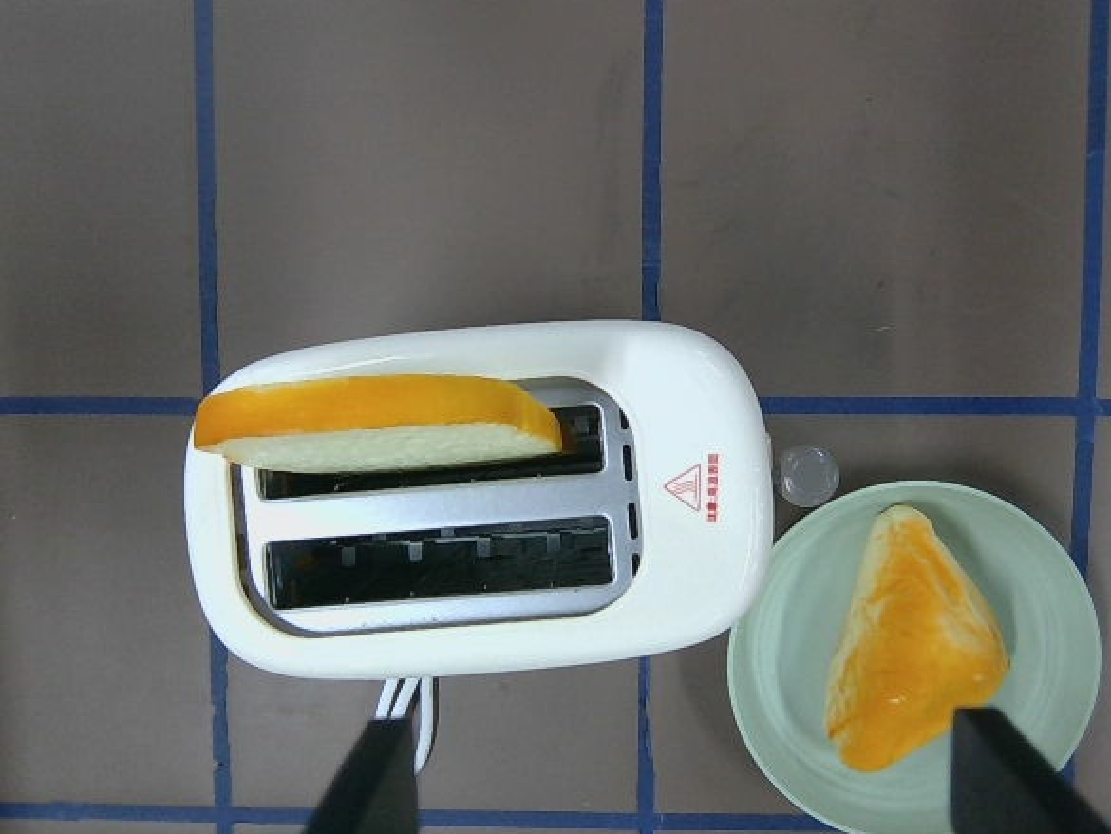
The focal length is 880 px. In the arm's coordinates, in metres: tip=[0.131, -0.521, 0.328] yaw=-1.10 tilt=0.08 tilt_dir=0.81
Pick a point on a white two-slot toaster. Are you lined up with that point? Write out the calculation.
White two-slot toaster: pixel (618, 546)
Going straight down, the gripper lands at: (658, 562)
Offset right in the image ≈ -0.015 m
Offset up in the image ≈ 0.005 m
Image right, in the arm's axes = (cos(yaw), sin(yaw)) = (cos(-1.10), sin(-1.10)) = (0.454, -0.891)
Image up, in the arm's axes = (-sin(yaw), cos(yaw)) = (0.891, 0.454)
Move = offset right · image right + offset up · image up = -0.015 · (0.454, -0.891) + 0.005 · (0.891, 0.454) = (-0.002, 0.016) m
Goal = tip + move = (0.131, -0.521) + (-0.002, 0.016) = (0.129, -0.505) m
Length of the move = √((-0.002)² + 0.016²) = 0.016 m
Lined up (within 0.02 m)? 0.016 < 0.02, so yes
